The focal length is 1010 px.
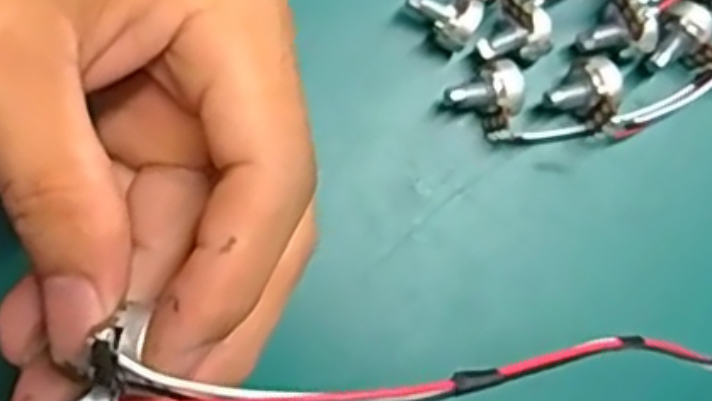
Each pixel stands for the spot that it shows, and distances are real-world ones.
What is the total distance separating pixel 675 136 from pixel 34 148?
199mm

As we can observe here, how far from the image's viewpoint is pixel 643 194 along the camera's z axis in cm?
29.9

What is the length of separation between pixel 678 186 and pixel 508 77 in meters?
0.064

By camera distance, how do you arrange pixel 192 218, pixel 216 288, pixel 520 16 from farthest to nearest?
pixel 520 16 → pixel 192 218 → pixel 216 288

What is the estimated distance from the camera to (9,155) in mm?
172

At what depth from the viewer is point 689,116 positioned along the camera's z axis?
0.303 metres

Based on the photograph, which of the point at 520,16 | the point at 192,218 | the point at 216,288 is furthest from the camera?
the point at 520,16

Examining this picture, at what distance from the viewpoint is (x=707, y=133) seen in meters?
0.304

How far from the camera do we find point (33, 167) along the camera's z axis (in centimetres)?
17.3

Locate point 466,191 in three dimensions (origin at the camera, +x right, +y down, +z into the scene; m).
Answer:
(0.032, -0.003, 0.292)

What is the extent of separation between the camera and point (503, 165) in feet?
0.967

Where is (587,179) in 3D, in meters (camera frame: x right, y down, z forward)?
(0.067, -0.006, 0.297)

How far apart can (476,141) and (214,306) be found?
0.142m

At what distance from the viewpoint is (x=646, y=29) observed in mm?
286

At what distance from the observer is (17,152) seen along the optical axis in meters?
0.172

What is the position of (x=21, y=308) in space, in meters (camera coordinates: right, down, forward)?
(-0.067, 0.021, 0.199)

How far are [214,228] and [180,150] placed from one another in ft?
0.112

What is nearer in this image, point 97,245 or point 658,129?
point 97,245

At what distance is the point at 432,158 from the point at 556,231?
0.135 ft

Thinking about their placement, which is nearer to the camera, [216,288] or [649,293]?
[216,288]

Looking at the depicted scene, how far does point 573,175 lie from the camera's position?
0.972 ft

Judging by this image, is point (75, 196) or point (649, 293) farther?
point (649, 293)
